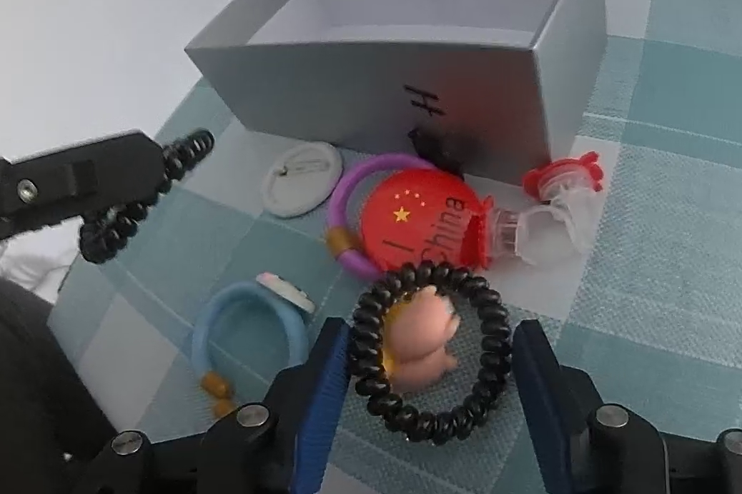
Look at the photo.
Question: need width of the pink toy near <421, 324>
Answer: The pink toy near <421, 324> has a width of 1.8 cm.

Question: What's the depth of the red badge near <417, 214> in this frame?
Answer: From where the picture was taken, the red badge near <417, 214> is about 14.5 cm away.

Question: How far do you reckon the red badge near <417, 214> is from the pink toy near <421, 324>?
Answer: Between the red badge near <417, 214> and the pink toy near <421, 324>, the distance is 4.1 cm.

